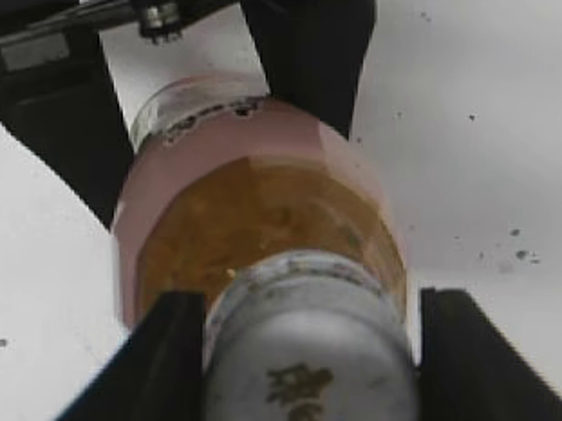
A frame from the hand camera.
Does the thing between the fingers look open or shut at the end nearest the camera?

It looks shut, with a rounded white top covering that end.

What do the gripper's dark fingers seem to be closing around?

They seem to be around a rounded pink and brown object that looks like a bottle with a white cap.

Estimate, in the real 3D scene, the distance from the spot at column 288, row 374 to the cap seen at column 309, row 407. Reply in plain English.

Looks like 5 mm.

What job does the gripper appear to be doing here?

Handling a bottle-like object.

